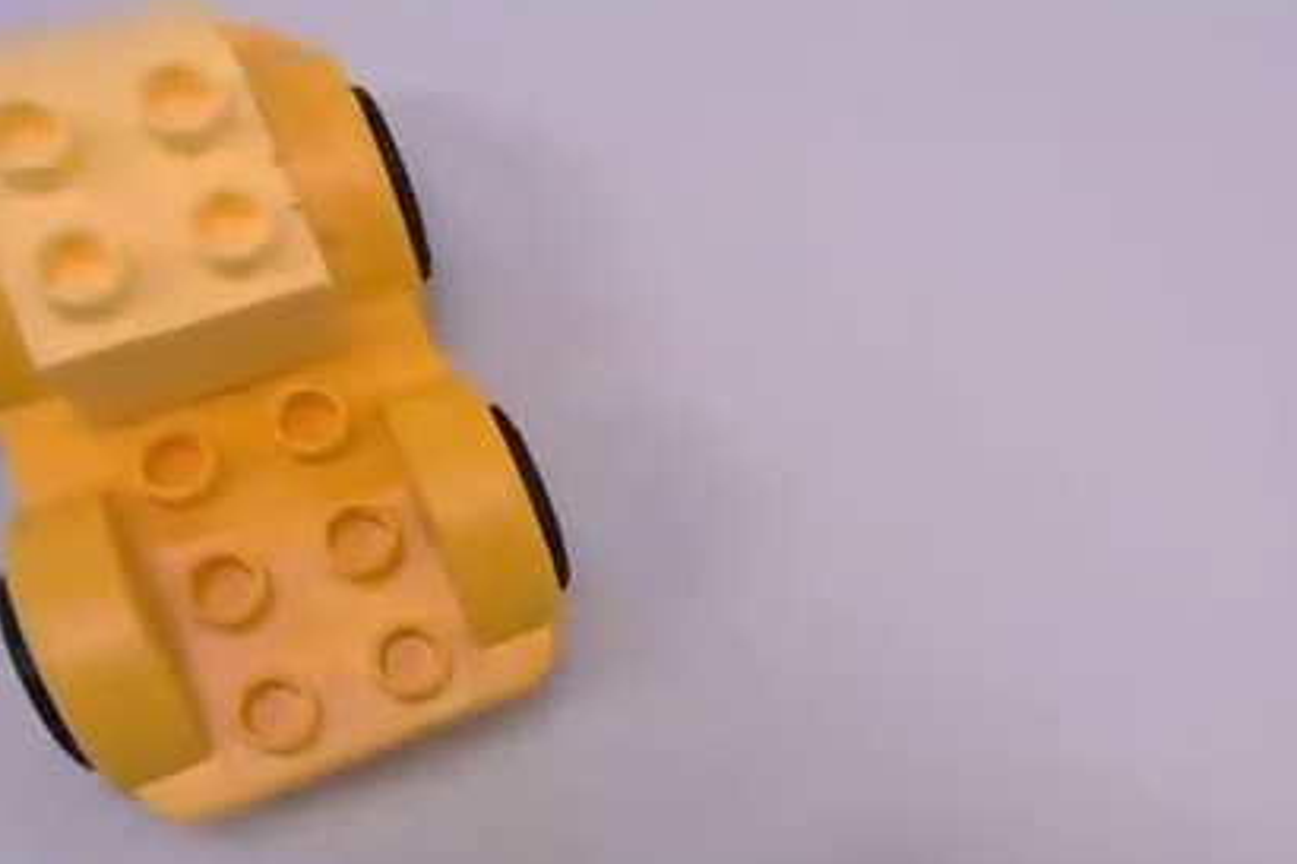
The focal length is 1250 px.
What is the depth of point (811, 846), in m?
0.176
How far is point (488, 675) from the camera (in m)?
0.152
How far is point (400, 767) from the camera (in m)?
0.166
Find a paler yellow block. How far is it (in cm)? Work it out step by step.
Pixel: (137, 207)
Edges: (57, 34), (358, 765)
Apparent size = √((358 - 57)² + (765 - 34)²) = 791 px
Real size ≈ 8.9 cm
Distance from the camera = focal length · real size / apparent size = 1250 · 8.9 / 791 = 14.1 cm
